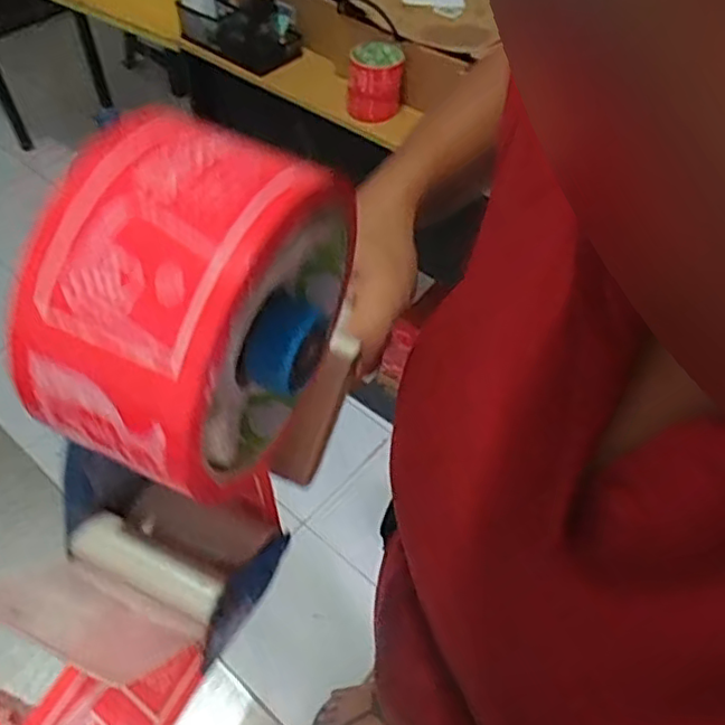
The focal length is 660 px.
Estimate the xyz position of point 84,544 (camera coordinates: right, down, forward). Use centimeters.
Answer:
(-9.2, 6.0, 21.9)

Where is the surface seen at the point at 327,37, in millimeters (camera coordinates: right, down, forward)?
(-57, -521, 1064)

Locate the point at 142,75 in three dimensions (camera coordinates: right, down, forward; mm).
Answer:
(-780, -1018, 2353)

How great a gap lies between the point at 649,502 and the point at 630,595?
2.9 centimetres

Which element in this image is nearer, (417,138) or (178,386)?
(178,386)

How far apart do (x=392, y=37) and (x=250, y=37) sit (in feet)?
0.840

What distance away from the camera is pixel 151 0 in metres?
1.388

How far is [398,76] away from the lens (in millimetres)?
980

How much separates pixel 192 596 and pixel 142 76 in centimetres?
250.5

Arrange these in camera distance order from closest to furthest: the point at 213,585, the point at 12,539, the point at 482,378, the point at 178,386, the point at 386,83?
1. the point at 178,386
2. the point at 213,585
3. the point at 482,378
4. the point at 12,539
5. the point at 386,83

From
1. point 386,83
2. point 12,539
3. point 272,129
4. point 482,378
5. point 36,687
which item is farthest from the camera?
point 272,129

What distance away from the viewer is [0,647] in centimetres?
49.4

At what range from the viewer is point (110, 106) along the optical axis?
2.256m

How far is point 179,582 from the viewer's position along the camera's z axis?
0.215 m

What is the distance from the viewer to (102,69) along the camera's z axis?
2.203m

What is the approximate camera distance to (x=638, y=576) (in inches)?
7.75

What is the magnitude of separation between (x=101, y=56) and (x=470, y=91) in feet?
7.045

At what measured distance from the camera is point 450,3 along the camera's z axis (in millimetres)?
1066

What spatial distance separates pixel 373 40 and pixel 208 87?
1.096 ft

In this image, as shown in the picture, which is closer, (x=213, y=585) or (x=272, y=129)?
(x=213, y=585)

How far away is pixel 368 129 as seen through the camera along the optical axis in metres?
1.014

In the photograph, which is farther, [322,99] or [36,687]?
[322,99]

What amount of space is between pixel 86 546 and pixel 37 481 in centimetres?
39.4
